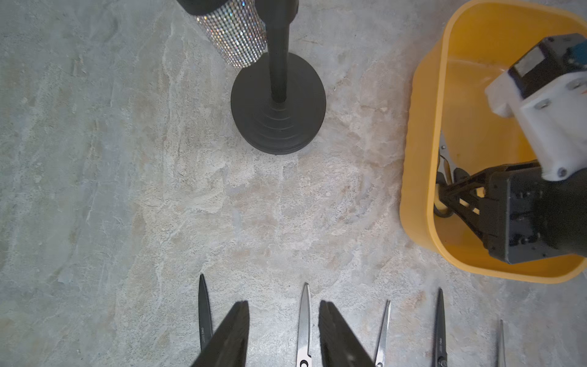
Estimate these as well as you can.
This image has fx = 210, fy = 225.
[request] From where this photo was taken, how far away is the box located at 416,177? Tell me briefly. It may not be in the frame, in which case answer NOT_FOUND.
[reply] It's 20.6 centimetres away.
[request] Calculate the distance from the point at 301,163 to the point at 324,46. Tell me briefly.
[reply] Somewhere around 13.6 centimetres.
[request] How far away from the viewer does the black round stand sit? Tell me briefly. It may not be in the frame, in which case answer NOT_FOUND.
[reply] The black round stand sits about 22.5 centimetres away.
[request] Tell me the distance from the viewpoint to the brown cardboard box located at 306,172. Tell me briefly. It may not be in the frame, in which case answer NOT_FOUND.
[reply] NOT_FOUND
